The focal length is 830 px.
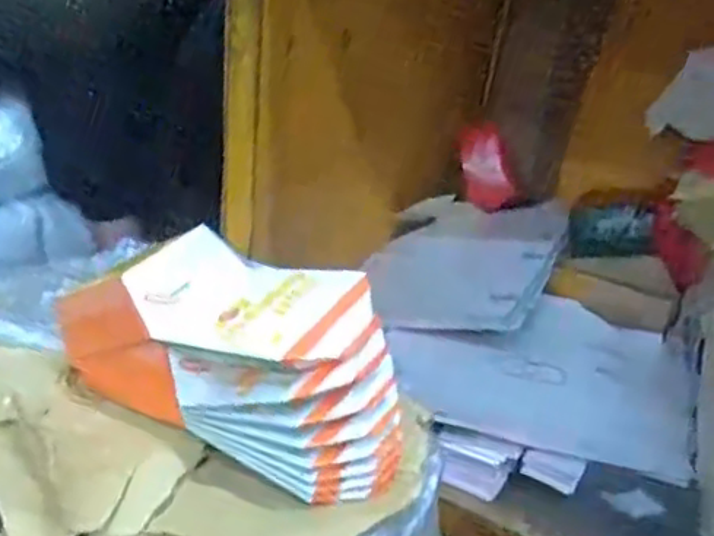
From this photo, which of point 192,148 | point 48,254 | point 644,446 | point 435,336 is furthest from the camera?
point 192,148

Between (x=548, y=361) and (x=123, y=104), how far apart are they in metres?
0.698

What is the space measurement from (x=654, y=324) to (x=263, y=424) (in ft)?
2.332

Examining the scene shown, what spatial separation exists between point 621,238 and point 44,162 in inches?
30.69

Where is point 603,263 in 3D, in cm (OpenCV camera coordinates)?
(31.6, -0.5, 112.5)

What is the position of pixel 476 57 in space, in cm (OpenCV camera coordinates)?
(15.7, -28.1, 115.1)

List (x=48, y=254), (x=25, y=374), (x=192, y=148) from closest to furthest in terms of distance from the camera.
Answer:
(x=25, y=374)
(x=48, y=254)
(x=192, y=148)

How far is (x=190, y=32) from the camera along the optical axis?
124.8 cm

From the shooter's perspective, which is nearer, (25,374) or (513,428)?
(25,374)

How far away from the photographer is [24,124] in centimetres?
109.7

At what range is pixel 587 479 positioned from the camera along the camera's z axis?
32.78 inches

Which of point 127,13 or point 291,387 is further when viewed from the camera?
point 127,13

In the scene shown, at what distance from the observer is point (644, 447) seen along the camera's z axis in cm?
84.5

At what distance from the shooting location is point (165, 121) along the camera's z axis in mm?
1220

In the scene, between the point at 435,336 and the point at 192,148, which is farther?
the point at 192,148

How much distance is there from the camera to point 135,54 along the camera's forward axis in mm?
1209

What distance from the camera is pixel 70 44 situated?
1.161 meters

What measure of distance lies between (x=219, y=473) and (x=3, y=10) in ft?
2.720

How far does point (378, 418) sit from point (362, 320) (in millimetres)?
63

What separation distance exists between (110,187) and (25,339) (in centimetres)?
59.9

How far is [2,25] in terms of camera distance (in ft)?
3.608

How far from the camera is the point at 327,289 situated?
0.545 m

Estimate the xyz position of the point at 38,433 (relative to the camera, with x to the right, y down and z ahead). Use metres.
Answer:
(-0.218, 0.113, 0.548)
